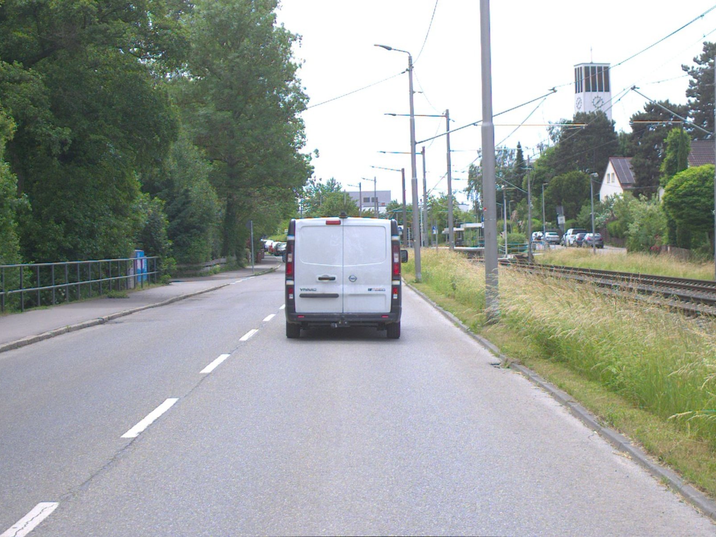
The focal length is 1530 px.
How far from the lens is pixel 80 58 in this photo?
50911 mm

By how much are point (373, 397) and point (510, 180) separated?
1110 centimetres

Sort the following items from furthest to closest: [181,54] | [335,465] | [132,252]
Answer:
[132,252] → [181,54] → [335,465]

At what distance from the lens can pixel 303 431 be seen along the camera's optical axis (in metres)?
12.7

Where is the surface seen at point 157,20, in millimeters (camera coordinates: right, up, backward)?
(-5858, 7208, -44868)

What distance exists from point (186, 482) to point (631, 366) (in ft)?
17.4

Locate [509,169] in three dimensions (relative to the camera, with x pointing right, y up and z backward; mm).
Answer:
(2579, 1663, -26021)

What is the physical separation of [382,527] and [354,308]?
1501cm

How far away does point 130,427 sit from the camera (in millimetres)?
12986

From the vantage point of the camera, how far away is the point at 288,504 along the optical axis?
9.06 meters

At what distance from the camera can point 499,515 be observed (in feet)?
28.6

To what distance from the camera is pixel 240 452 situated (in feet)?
37.1

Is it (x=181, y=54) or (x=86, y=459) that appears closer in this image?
(x=86, y=459)

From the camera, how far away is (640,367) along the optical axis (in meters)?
14.4

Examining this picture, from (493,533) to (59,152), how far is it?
148 feet

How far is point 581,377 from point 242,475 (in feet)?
25.1

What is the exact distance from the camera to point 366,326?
76.6 feet

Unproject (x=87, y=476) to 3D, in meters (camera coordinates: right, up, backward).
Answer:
(-1.80, -1.37, -10.22)

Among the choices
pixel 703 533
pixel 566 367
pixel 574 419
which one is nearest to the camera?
pixel 703 533

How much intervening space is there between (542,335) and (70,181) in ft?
100

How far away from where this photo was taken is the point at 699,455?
10738 mm

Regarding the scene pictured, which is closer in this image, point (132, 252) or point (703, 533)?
point (703, 533)

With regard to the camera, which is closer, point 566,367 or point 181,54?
point 566,367
